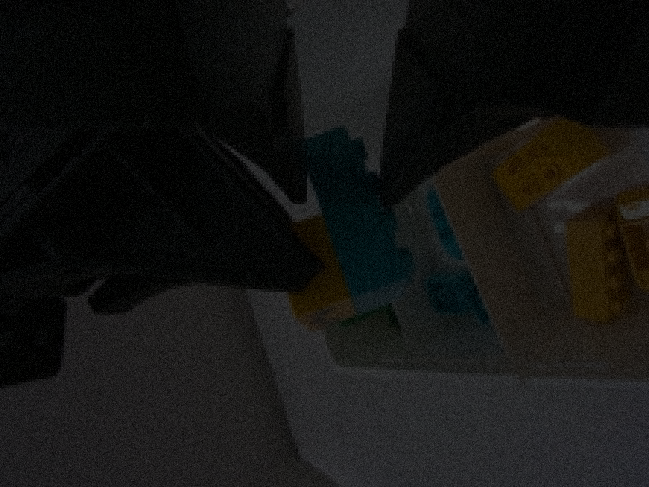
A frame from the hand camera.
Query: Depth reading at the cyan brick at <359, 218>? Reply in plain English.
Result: The range from the camera to the cyan brick at <359, 218> is 139 mm.
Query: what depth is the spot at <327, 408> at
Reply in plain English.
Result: In camera coordinates, the spot at <327, 408> has a depth of 636 mm.
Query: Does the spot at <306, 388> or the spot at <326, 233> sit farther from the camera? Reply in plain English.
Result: Between the spot at <306, 388> and the spot at <326, 233>, the more distant from the lens is the spot at <306, 388>.
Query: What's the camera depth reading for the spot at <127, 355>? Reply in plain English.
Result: The camera's distance to the spot at <127, 355> comes out to 664 mm.
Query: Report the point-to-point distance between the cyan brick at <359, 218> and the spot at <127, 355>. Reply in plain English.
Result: The real-world distance between the cyan brick at <359, 218> and the spot at <127, 355> is approximately 660 mm.
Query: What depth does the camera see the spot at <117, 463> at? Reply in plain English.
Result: The spot at <117, 463> has a depth from the camera of 645 mm.
